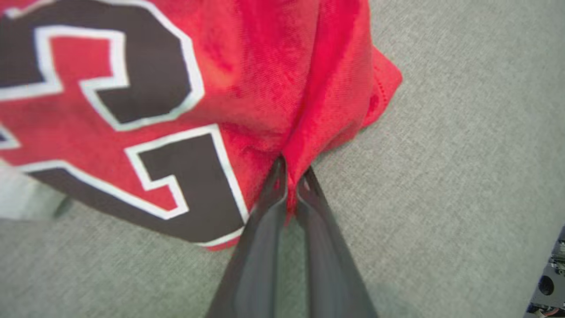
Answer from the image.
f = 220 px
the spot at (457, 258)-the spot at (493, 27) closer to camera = the spot at (457, 258)
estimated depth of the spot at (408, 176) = 10.1cm
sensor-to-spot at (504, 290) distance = 9.9cm
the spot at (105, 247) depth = 8.4cm
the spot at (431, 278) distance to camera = 9.3cm
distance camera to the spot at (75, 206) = 8.8cm
